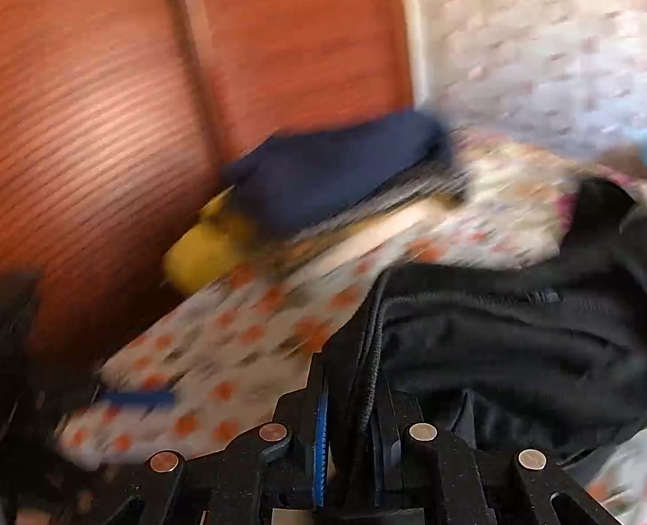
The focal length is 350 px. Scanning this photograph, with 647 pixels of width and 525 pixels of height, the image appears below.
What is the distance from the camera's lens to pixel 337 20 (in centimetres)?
82.4

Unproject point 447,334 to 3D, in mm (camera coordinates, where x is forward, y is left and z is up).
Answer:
(142, -51, -29)

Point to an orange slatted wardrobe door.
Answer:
[61,84]

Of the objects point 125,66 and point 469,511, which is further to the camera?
point 125,66

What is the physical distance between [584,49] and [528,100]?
47.1 centimetres

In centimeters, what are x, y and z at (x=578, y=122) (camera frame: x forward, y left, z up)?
(145.2, -131.9, 75.2)

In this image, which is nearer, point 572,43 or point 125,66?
point 125,66

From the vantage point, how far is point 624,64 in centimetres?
109.0

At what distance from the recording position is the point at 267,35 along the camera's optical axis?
0.712 metres

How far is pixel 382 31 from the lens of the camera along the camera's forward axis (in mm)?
954

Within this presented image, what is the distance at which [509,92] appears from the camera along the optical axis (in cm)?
166.5

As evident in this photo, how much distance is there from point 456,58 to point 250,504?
225.9cm

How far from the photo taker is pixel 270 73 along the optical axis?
2.506ft

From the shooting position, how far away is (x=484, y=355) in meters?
0.141

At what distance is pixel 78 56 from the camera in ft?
1.550

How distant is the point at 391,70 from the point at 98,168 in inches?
35.86

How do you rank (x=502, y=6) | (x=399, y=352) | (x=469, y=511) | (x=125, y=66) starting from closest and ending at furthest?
(x=469, y=511), (x=399, y=352), (x=125, y=66), (x=502, y=6)

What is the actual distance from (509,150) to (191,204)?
102.6 cm
